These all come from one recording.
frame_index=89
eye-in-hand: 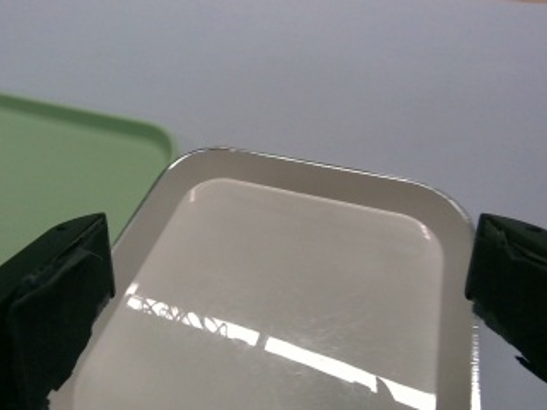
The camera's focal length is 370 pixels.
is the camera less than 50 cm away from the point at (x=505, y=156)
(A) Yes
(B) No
A
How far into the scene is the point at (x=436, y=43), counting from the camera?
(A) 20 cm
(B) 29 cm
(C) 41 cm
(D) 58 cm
B
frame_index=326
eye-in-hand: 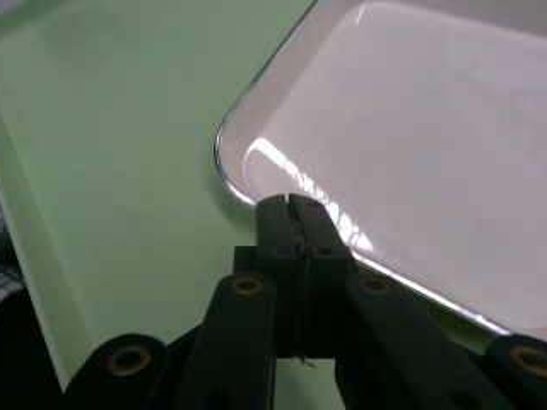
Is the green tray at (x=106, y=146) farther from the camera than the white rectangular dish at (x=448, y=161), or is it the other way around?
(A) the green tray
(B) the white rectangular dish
A
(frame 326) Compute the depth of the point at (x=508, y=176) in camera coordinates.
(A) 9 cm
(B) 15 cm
B
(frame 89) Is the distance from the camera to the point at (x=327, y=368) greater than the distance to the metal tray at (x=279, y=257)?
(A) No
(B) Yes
A
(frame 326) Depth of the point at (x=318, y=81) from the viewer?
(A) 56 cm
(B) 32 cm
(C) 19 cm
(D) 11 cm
C
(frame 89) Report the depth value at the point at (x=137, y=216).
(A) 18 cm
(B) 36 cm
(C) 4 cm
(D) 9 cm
A
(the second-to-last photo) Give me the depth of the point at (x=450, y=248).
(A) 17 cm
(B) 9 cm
A
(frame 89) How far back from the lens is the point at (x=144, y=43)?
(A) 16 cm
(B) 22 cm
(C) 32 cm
C
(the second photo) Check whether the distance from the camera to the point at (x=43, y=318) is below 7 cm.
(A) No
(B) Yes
A
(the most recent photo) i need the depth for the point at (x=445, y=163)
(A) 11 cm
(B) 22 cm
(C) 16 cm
C
